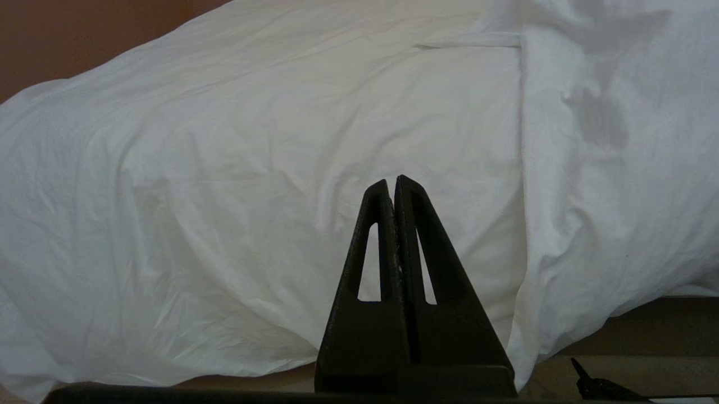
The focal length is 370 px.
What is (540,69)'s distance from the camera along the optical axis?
0.404 meters

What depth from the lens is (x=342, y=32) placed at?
2.483 feet

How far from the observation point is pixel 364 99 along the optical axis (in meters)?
0.488

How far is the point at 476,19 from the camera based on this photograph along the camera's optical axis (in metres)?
0.498

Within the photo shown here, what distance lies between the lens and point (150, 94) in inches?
22.83

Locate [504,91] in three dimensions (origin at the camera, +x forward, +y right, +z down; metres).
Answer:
(0.408, 0.162, -0.129)

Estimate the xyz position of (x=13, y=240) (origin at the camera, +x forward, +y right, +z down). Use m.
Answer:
(0.544, -0.524, 0.053)

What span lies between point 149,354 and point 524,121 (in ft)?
2.019

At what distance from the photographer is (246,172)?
1.534ft

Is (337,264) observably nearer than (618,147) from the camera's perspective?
No

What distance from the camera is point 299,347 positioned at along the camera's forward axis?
1.642 feet

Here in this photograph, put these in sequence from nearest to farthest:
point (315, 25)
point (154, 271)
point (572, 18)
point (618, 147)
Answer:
point (618, 147), point (572, 18), point (154, 271), point (315, 25)

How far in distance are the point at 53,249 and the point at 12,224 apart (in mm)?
78

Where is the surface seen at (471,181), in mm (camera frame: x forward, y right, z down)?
(396, 121, -27)

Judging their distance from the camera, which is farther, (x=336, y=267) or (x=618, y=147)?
(x=336, y=267)

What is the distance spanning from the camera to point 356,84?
52.0cm

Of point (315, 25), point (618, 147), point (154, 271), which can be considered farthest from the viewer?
point (315, 25)

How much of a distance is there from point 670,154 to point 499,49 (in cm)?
21.5

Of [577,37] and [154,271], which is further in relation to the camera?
[154,271]

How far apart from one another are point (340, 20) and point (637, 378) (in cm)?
100.5

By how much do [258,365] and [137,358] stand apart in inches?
7.43

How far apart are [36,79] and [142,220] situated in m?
1.496

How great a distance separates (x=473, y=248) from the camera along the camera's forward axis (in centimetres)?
39.1
